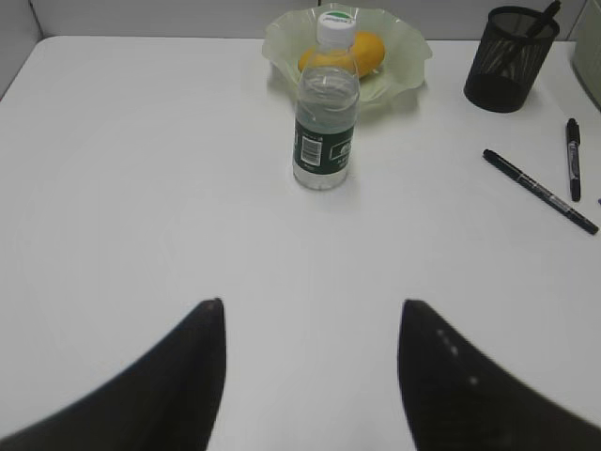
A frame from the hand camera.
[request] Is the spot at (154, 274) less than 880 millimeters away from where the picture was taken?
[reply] Yep
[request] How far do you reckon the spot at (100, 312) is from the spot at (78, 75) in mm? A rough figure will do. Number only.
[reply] 359
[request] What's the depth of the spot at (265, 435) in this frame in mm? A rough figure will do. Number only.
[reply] 325
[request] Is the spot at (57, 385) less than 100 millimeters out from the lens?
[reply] Nope
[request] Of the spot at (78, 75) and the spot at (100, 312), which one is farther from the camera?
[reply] spot at (78, 75)
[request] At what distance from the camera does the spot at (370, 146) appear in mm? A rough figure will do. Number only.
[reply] 536
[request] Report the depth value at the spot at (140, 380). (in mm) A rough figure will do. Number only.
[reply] 80
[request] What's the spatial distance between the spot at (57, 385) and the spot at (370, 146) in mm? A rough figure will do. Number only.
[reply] 382
